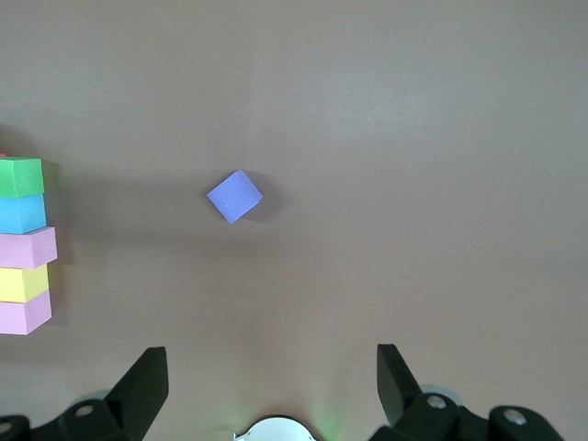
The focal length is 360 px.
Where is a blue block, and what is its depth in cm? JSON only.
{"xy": [235, 195], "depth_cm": 55.9}
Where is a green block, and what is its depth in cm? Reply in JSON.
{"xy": [21, 174], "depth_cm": 57.1}
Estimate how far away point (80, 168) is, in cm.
61.4
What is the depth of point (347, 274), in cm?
65.0
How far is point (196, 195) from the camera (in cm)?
62.1
